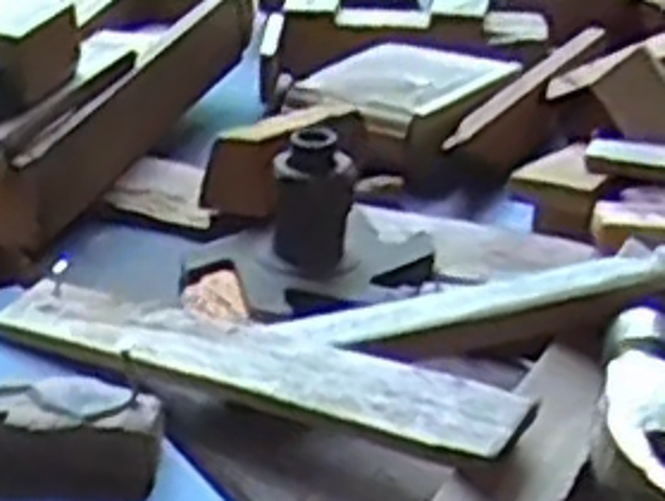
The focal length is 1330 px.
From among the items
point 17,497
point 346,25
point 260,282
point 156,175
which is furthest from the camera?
point 346,25

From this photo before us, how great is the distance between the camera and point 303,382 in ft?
1.605

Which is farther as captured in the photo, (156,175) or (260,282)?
(156,175)

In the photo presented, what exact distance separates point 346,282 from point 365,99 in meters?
0.181

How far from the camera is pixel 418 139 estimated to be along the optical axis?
2.280 ft

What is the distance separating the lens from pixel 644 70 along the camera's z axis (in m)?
0.664

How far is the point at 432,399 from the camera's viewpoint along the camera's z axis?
1.555 feet

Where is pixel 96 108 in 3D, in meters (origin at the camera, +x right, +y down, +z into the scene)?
(-0.119, -0.072, 0.666)

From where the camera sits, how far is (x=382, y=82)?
744 mm

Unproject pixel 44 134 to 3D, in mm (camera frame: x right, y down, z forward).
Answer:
(-140, -56, 637)

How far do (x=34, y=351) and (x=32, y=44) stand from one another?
0.603ft

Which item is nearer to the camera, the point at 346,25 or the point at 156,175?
the point at 156,175

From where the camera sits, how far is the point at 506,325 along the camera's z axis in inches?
20.53

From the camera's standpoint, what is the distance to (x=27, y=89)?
2.110ft

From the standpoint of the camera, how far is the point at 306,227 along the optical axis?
584 mm

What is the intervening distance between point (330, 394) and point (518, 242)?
17.8 cm

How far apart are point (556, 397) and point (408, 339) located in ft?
0.198

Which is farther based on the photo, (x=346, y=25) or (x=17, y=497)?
(x=346, y=25)

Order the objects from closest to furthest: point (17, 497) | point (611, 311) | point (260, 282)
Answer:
point (17, 497) < point (611, 311) < point (260, 282)

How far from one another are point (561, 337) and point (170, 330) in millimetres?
150

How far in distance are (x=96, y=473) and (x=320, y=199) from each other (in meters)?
0.181

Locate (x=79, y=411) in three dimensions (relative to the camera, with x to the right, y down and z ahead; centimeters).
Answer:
(-8.9, 5.7, 46.0)

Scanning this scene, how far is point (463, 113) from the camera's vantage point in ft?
2.281
